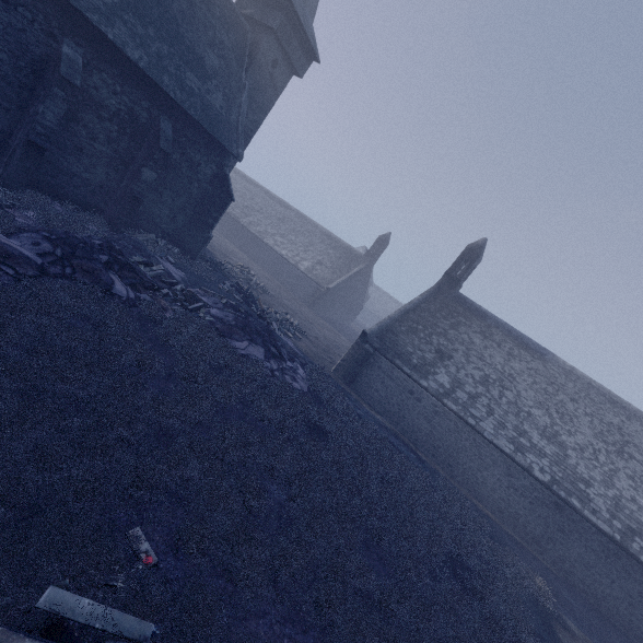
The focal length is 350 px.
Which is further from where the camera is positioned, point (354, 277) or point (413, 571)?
point (354, 277)

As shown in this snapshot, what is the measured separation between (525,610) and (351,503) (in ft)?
21.6

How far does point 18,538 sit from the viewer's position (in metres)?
3.84

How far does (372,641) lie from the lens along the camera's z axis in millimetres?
5690

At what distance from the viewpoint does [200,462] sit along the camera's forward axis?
679cm

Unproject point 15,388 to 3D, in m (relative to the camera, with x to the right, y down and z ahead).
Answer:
(-5.01, 1.10, 5.58)

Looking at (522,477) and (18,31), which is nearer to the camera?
(18,31)

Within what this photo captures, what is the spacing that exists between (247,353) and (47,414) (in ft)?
29.4

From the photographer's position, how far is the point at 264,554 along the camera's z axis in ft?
19.6

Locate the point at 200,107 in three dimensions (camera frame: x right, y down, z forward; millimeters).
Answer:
(-6084, -10714, 17658)

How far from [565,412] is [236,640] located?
21385 millimetres

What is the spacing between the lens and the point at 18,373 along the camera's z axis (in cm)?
604

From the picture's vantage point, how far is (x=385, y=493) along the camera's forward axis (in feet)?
35.9

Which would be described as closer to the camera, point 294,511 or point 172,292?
point 294,511

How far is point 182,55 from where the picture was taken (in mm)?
16591

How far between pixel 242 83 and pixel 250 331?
15222 millimetres

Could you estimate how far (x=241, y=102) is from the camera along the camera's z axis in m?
20.6

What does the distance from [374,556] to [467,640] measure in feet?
7.66

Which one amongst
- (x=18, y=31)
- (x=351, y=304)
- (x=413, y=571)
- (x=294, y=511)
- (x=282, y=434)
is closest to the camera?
(x=294, y=511)

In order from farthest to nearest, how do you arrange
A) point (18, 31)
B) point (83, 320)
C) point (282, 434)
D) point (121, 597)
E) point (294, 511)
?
1. point (18, 31)
2. point (282, 434)
3. point (83, 320)
4. point (294, 511)
5. point (121, 597)

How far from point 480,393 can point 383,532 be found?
13181mm

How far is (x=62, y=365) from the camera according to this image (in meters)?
6.62

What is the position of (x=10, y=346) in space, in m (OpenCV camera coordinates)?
(-5.90, 0.47, 6.47)
